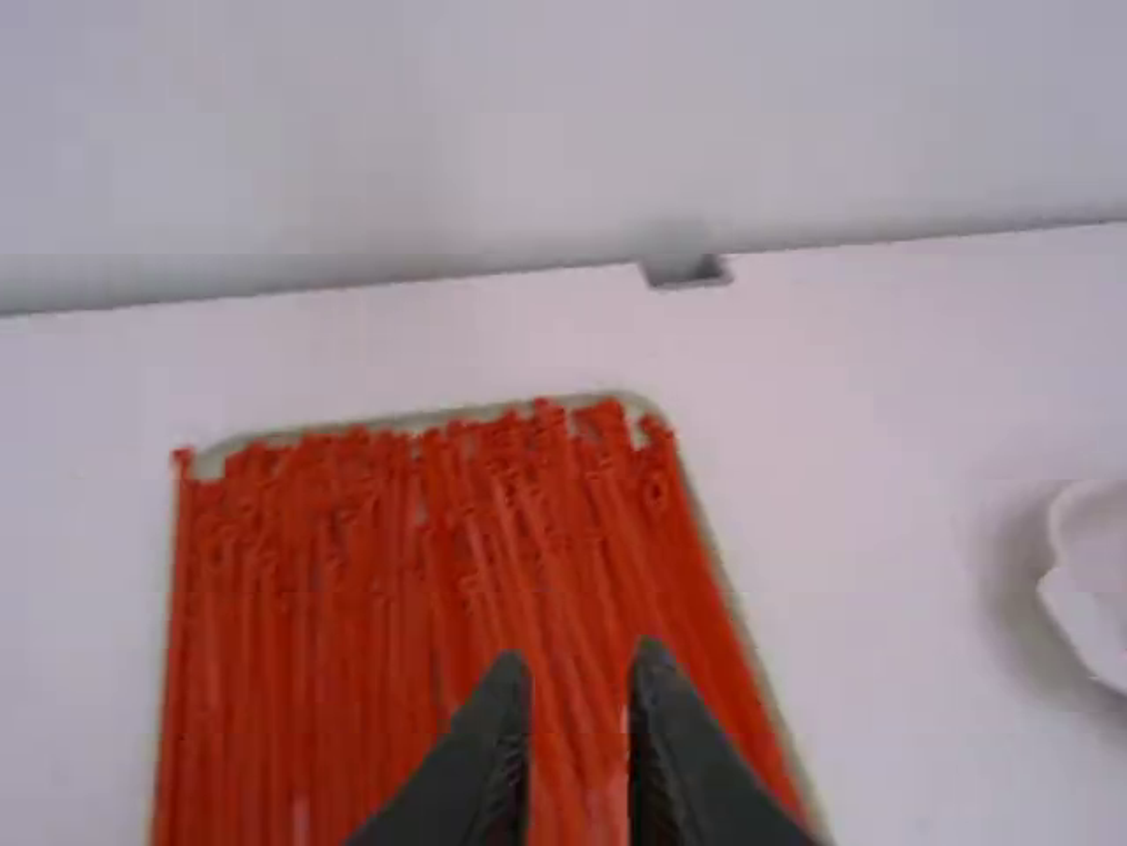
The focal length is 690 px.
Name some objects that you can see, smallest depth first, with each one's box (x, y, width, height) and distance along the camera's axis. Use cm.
- red stick: [493, 481, 92, 361]; 28.1 cm
- red stick: [151, 449, 44, 397]; 28.2 cm

